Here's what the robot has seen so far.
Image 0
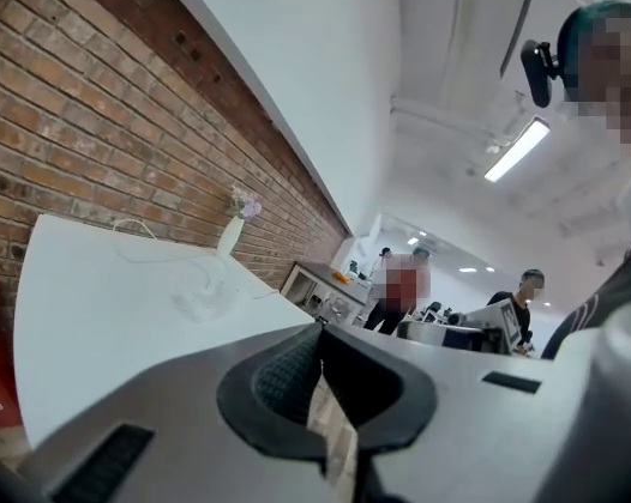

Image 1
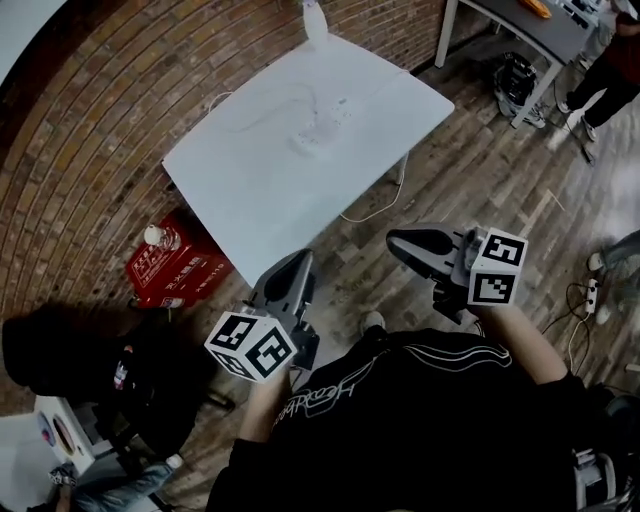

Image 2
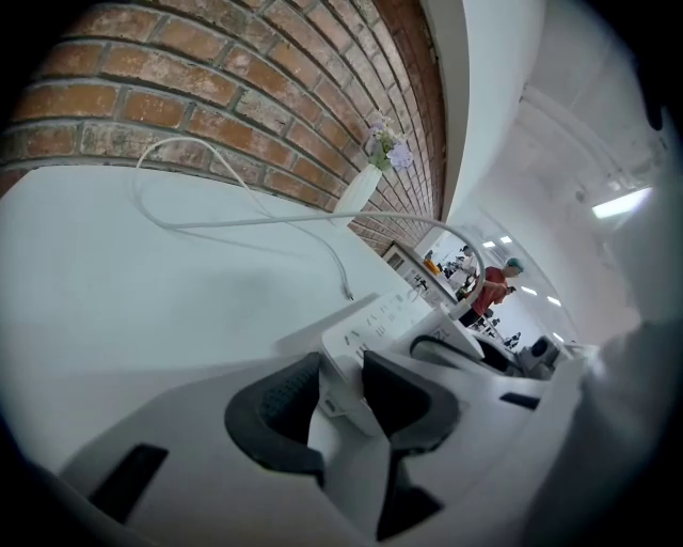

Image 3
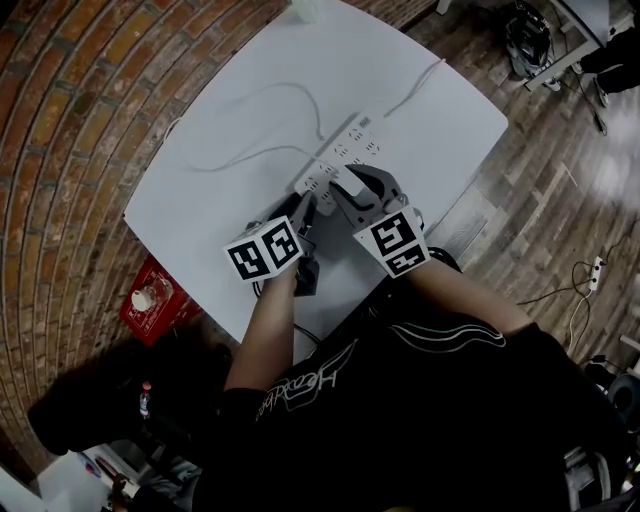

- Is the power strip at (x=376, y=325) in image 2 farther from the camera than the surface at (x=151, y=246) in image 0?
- nope
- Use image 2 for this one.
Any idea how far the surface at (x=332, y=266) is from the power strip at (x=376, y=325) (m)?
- 0.16 m
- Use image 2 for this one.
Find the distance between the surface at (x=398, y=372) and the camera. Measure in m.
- 0.07 m
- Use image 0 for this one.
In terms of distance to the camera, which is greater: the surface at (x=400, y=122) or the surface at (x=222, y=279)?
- the surface at (x=400, y=122)
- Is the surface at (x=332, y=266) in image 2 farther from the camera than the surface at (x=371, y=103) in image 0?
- nope
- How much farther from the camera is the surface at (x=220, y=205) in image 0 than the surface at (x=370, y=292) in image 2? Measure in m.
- 0.49 m
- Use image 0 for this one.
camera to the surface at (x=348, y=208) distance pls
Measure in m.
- 2.09 m
